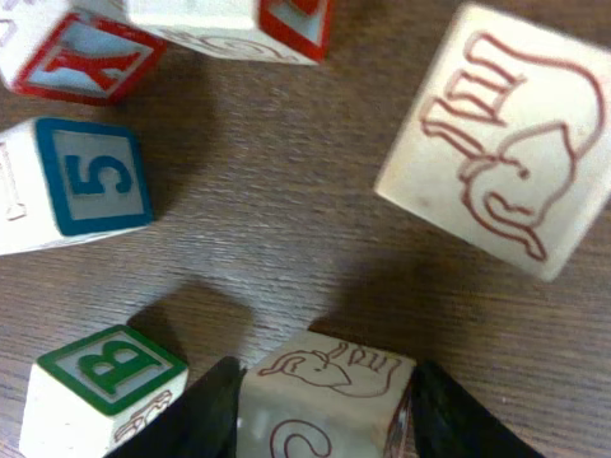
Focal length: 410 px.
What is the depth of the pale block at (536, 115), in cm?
5.6
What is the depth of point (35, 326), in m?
0.155
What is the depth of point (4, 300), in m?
0.161
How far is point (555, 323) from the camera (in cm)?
8.7
